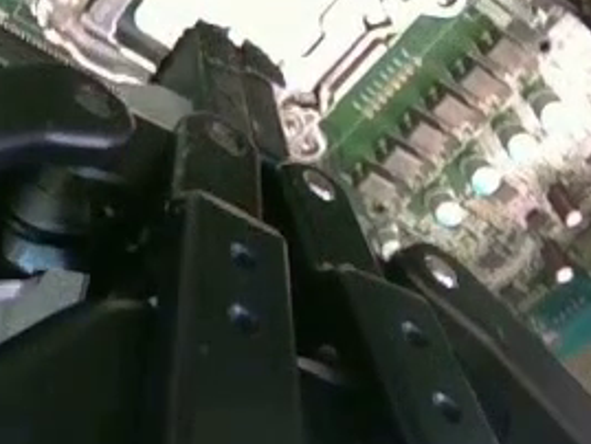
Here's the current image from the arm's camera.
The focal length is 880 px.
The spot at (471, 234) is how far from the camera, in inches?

11.1

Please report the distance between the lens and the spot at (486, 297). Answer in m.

0.121

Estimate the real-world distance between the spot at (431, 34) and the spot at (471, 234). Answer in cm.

7.2

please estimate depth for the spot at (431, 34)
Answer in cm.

23.6

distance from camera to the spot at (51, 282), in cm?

10.9

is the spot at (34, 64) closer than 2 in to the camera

no

